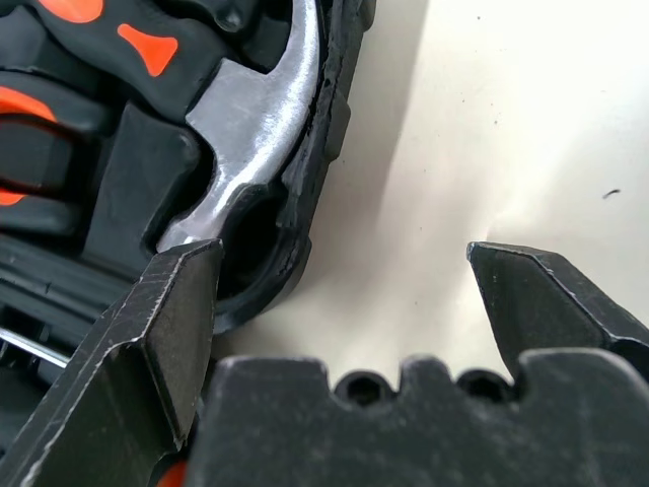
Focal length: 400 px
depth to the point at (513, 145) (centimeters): 11.4
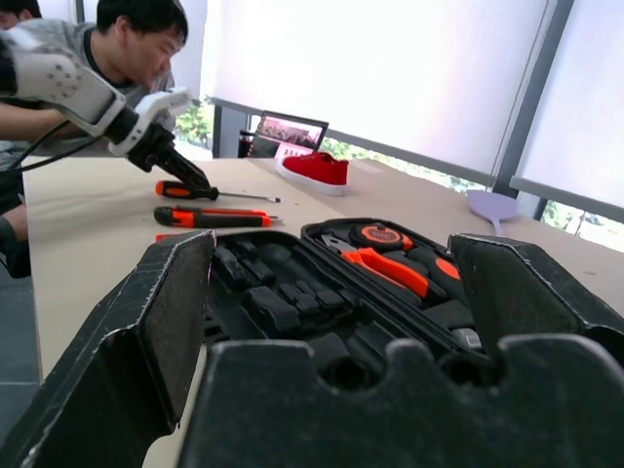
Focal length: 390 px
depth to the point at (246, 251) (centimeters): 37.7
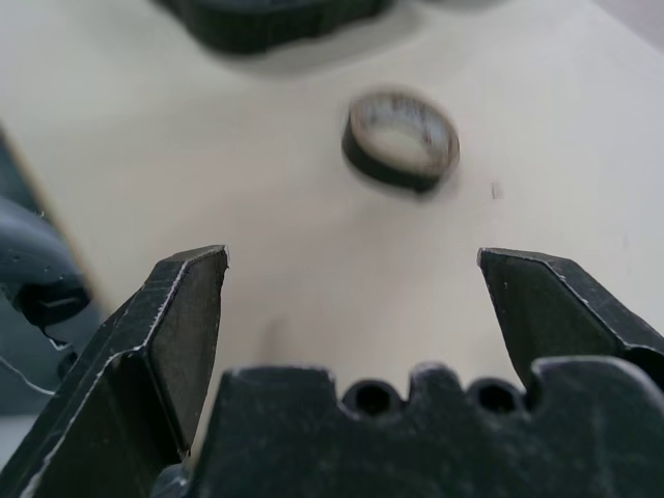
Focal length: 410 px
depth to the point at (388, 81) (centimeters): 21.4
